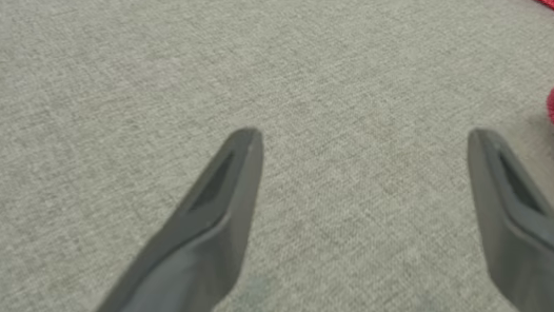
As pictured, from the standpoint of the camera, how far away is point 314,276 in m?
0.14

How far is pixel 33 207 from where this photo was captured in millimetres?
144

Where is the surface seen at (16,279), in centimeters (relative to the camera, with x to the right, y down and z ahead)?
(-5.9, 2.8, 12.9)

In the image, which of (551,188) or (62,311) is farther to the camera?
(551,188)

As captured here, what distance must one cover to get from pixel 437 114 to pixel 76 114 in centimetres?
12.3

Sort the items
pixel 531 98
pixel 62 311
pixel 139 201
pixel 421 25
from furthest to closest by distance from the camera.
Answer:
pixel 421 25
pixel 531 98
pixel 139 201
pixel 62 311

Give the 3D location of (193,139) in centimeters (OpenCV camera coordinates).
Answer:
(-2.5, -0.5, 16.6)

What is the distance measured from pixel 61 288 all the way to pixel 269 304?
0.05 meters

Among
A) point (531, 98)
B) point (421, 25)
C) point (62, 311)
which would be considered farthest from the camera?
point (421, 25)

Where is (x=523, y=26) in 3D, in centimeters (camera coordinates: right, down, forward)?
(12.6, -6.5, 24.5)

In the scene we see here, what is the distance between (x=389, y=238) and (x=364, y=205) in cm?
1.3

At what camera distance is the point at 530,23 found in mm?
249

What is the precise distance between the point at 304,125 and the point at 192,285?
0.10 m

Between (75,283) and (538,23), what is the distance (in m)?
0.24

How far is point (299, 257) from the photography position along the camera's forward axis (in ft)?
0.45

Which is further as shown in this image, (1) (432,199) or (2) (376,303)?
(1) (432,199)

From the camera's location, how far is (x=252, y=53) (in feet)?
0.67

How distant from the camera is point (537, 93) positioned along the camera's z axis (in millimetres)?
205

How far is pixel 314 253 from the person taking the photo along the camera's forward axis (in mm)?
139

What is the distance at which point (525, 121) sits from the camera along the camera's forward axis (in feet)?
0.62

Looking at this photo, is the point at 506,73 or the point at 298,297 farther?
the point at 506,73

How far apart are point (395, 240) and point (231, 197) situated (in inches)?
2.76

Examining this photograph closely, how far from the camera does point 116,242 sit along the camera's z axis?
13.8 centimetres
